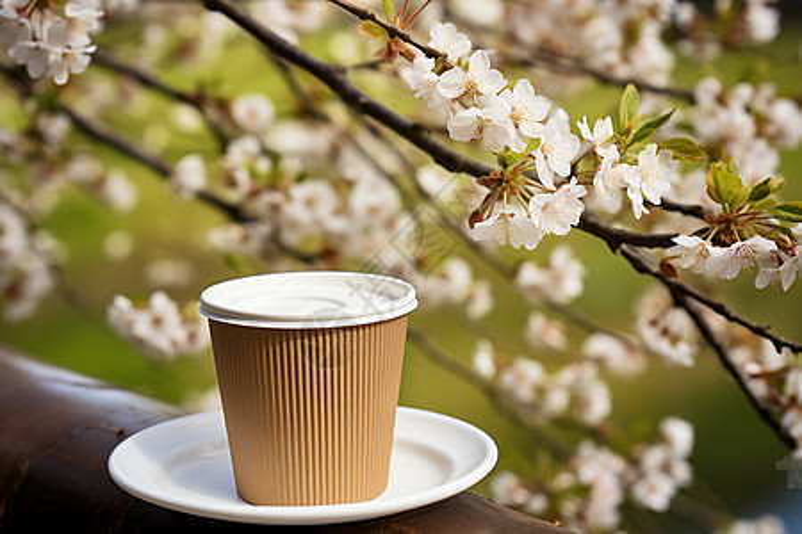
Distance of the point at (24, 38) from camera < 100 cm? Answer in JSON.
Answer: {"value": true}
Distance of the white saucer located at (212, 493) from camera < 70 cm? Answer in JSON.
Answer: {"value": true}
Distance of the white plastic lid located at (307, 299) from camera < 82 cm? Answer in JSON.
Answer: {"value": true}
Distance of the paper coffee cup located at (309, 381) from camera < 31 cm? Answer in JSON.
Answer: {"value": false}
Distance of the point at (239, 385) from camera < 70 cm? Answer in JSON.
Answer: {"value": true}
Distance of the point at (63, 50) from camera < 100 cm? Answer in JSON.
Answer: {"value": true}
